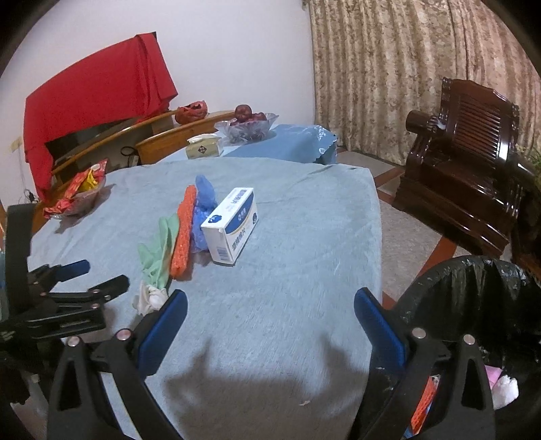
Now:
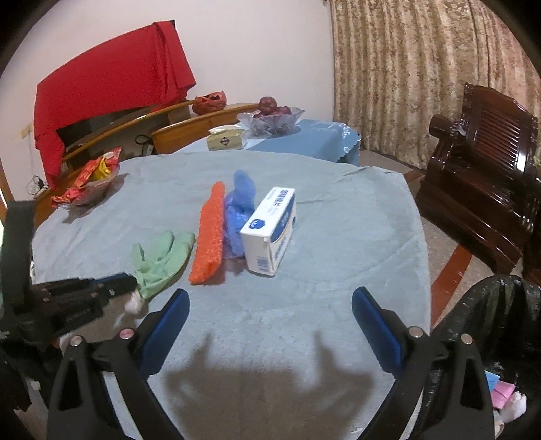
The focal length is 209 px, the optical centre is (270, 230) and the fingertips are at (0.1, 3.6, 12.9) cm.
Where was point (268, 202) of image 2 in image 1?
[228, 201]
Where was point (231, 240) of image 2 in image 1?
[196, 235]
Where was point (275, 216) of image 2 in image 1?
[232, 211]
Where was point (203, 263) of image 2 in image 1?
[177, 258]
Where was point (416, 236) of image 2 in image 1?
[370, 222]
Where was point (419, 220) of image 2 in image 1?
[377, 209]
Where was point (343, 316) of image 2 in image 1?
[295, 295]
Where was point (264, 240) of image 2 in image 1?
[219, 231]
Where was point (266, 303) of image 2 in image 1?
[227, 287]
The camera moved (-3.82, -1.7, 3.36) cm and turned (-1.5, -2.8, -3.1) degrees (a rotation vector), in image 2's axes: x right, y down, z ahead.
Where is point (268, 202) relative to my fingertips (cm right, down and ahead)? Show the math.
Same point in image 1: (228, 201)
Lens distortion: small
With the camera's turn undone = (228, 201) rotated by (1.5, 2.8, 3.1) degrees = (240, 194)
Parallax in x = 240 - 268 = -28 px
Pixels from centre = 240 - 270 = -30 px
Depth = (focal length * move right - pixels from centre * move ahead) / parallax = (209 * (-3.82) - (-30) * 3.36) / (-28) = (-798.38 - (-100.8)) / (-28) = -697.58 / (-28) = 24.9 cm
Right of the camera = (x - centre x) * depth / focal length = (268 - 270) * 24.9 / 209 = -0.2 cm
Down from the camera = (y - centre y) * depth / focal length = (202 - 230) * 24.9 / 209 = -3.3 cm
From the fingertips = (right, down, depth) - fingertips = (-0.2, -3.3, 24.9) - (0.1, 3.6, 12.9) = (-0.3, -6.9, 12.0) cm
Is that point where the fingertips would close? no
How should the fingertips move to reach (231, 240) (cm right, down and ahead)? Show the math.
Same point in image 1: (196, 235)
Lens distortion: too large to triangulate
Estimated depth: about 21.6 cm
Right of the camera = (x - centre x) * depth / focal length = (231 - 270) * 21.6 / 209 = -4.0 cm
Down from the camera = (y - centre y) * depth / focal length = (240 - 230) * 21.6 / 209 = 1.0 cm
From the fingertips = (right, down, depth) - fingertips = (-4.0, 1.0, 21.6) - (0.1, 3.6, 12.9) = (-4.1, -2.6, 8.7) cm
Is that point where the fingertips would close? no
